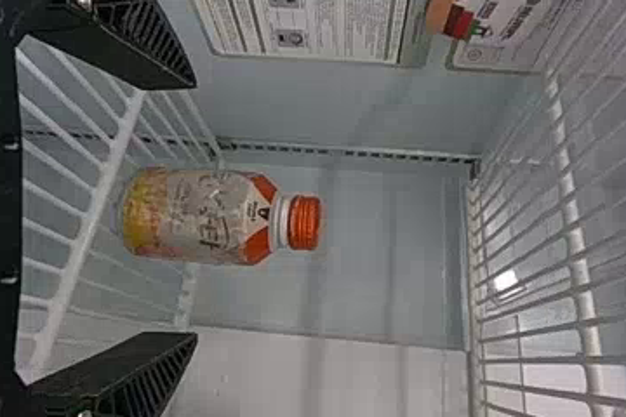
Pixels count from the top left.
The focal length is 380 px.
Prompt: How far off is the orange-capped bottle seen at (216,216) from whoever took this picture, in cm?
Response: about 23.7 cm

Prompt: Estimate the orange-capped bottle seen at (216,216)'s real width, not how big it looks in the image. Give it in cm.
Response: about 6.0 cm

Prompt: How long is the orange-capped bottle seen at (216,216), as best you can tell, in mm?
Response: about 126 mm

